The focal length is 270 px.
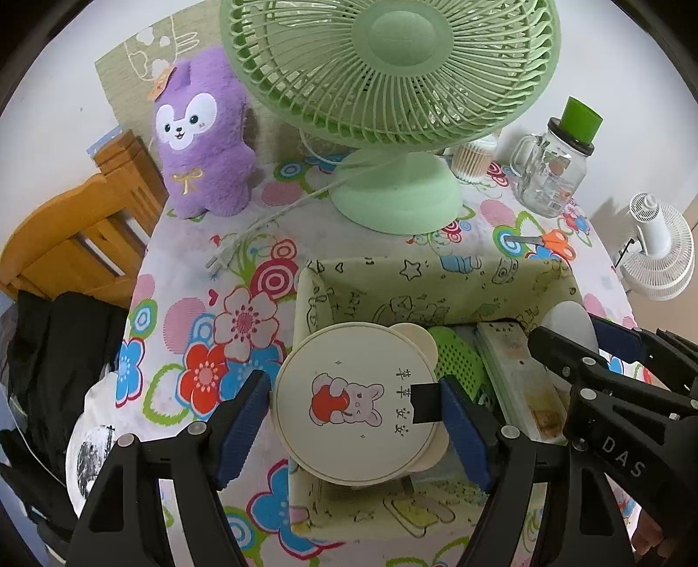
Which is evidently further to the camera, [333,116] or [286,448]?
[333,116]

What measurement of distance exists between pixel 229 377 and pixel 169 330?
0.313ft

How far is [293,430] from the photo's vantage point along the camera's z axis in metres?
0.104

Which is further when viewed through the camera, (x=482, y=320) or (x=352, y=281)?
(x=482, y=320)

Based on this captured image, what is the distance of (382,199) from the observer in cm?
28.9

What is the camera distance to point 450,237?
0.288m

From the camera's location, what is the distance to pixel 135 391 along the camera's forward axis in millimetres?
208

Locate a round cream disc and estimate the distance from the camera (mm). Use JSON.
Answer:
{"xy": [356, 401], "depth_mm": 109}

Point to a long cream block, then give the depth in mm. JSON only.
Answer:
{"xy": [519, 380], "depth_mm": 161}

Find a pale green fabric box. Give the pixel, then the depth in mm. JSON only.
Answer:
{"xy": [436, 271], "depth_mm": 155}

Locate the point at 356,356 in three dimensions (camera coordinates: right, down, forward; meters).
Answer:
(0.002, 0.023, 0.116)

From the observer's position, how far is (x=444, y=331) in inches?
7.82

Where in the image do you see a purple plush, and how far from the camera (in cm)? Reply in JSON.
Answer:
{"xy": [201, 140], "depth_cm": 22.0}

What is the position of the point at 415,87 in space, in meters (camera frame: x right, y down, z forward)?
(0.037, -0.125, 0.114)

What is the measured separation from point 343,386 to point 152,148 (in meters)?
0.442

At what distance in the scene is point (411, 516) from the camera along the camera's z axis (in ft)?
0.338

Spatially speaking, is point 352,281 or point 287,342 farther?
point 287,342

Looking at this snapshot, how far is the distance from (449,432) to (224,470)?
0.083 m

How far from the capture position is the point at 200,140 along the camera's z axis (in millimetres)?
220

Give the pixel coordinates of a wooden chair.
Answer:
(74, 244)

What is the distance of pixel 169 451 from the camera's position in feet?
0.199

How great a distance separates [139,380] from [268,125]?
1.193ft
